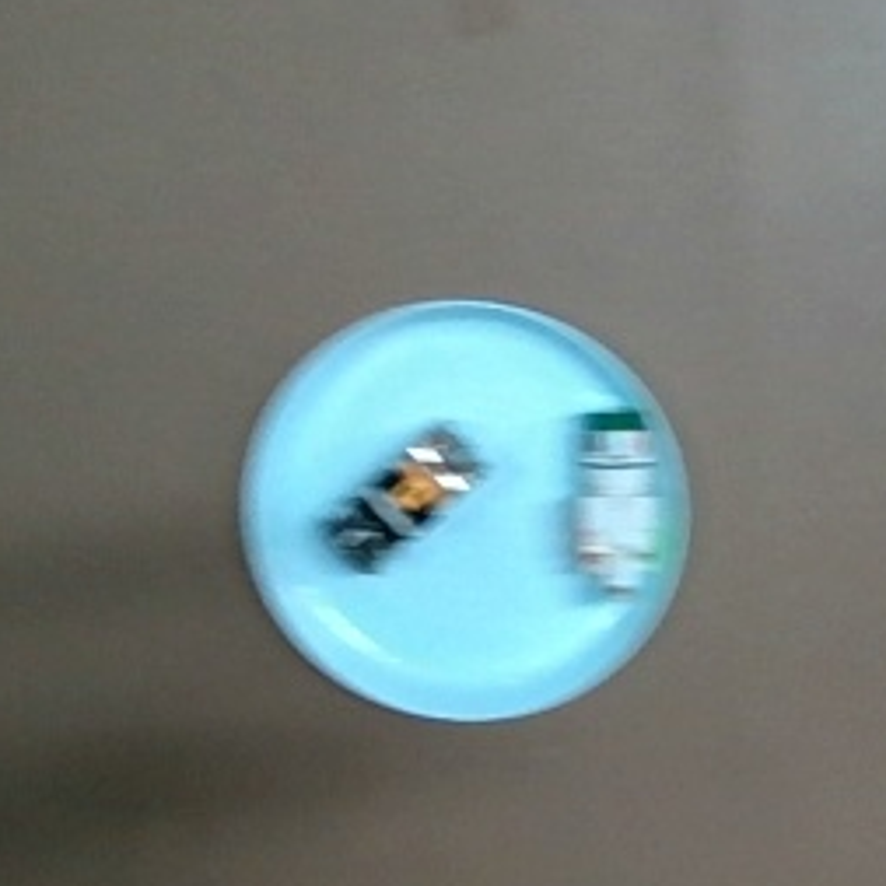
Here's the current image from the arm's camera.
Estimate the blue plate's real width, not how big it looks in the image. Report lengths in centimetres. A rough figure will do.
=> 19
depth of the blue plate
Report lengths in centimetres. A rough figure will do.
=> 61
